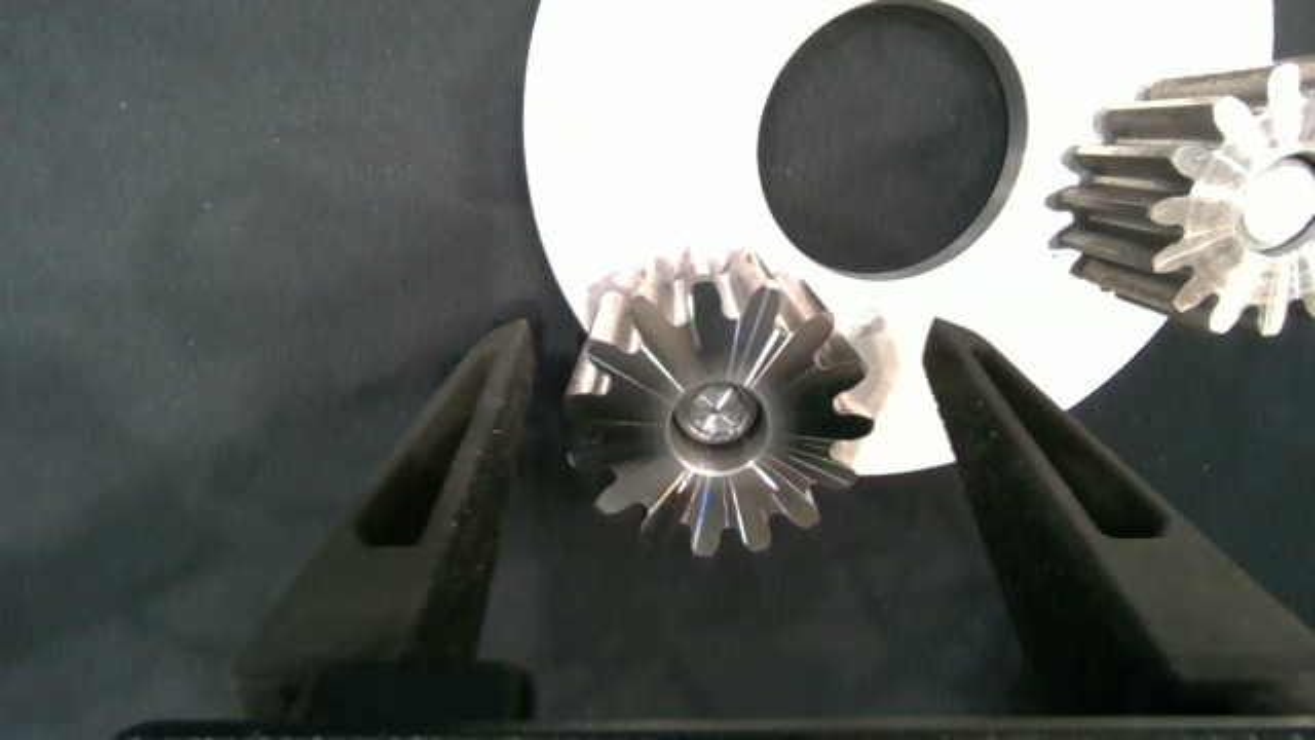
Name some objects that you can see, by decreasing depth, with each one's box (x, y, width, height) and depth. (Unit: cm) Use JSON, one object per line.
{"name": "white ring", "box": [524, 0, 748, 475], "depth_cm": 12.2}
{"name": "silver metal gear", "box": [565, 253, 308, 302], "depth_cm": 11.1}
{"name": "silver metal gear", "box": [1056, 58, 259, 277], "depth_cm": 9.9}

